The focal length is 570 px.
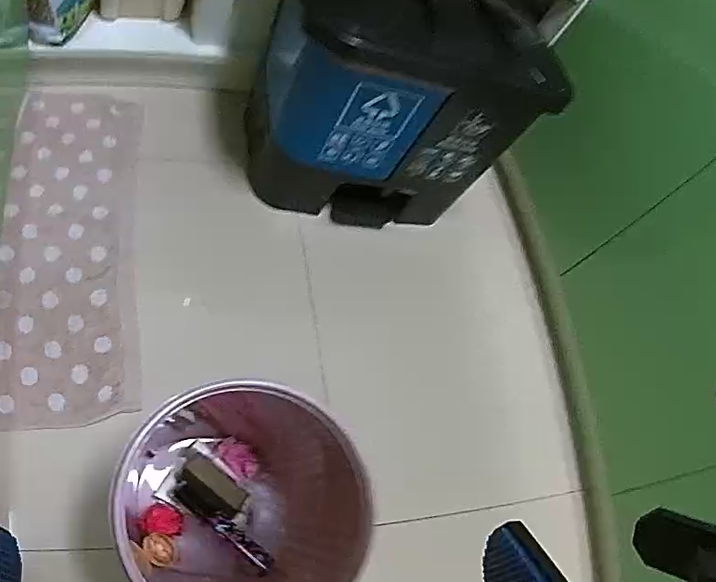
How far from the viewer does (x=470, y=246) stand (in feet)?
3.492

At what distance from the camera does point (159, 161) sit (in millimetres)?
877

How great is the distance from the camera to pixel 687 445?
2.423 ft

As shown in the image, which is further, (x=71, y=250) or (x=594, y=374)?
(x=594, y=374)

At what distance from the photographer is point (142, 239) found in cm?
80.0

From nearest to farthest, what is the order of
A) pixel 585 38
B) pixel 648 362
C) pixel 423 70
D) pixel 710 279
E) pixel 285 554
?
pixel 285 554, pixel 423 70, pixel 710 279, pixel 648 362, pixel 585 38

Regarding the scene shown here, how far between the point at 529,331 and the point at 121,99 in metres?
0.843

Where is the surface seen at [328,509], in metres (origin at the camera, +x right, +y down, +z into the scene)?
(-0.023, 0.201, 0.502)

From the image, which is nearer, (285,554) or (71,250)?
(285,554)

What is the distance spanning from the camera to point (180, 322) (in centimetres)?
76.4

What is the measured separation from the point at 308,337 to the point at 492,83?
447mm

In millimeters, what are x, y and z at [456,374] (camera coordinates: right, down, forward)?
(163, 132, 916)

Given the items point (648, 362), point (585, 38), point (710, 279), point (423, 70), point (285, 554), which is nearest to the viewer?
point (285, 554)

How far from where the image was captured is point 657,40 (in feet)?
2.563

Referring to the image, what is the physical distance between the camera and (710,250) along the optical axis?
724mm

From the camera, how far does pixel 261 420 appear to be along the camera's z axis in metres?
0.519

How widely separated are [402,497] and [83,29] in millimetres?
927

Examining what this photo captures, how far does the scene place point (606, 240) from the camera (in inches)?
36.52

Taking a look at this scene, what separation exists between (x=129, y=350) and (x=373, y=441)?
1.203ft

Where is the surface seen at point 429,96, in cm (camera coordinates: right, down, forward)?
(10.0, -25.5, 71.6)

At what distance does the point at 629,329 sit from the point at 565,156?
0.344 meters

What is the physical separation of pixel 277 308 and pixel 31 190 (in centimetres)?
42.5
